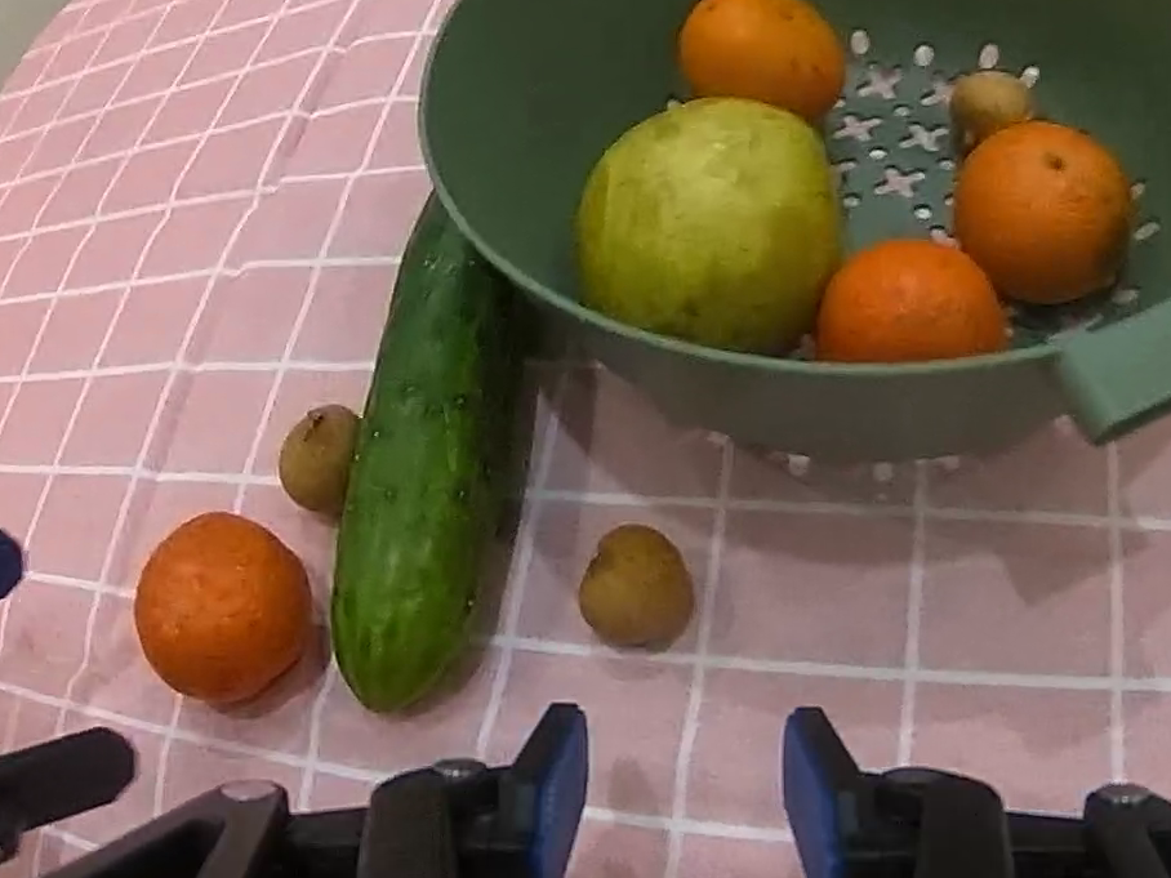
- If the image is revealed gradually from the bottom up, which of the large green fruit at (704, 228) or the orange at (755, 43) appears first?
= the large green fruit
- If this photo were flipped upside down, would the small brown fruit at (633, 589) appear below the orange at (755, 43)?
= no
